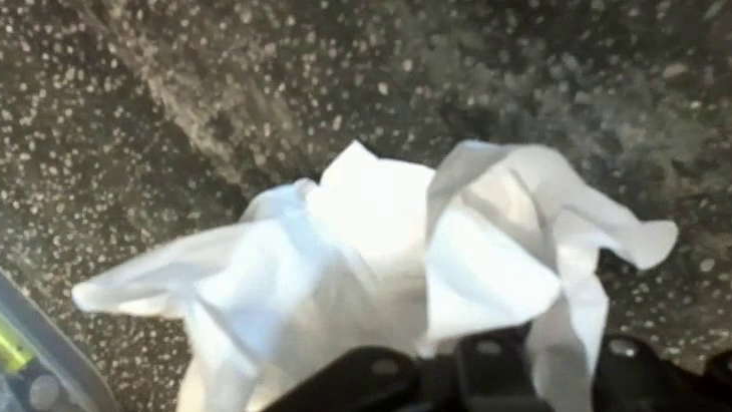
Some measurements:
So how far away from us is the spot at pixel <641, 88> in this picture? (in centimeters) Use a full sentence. The range from the camera to the spot at pixel <641, 88> is 14cm.
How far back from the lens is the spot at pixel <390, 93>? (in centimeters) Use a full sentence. The distance between the lens and the spot at pixel <390, 93> is 16cm.
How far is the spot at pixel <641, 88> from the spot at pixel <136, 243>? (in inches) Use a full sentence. A straight line from the spot at pixel <641, 88> to the spot at pixel <136, 243> would be 6in long.
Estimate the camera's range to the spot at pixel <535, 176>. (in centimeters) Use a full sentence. The range from the camera to the spot at pixel <535, 176> is 14cm.
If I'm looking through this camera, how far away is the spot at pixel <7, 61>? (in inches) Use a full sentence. Relative to the camera, the spot at pixel <7, 61> sits at a depth of 8in.
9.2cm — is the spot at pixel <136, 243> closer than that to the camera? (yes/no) no
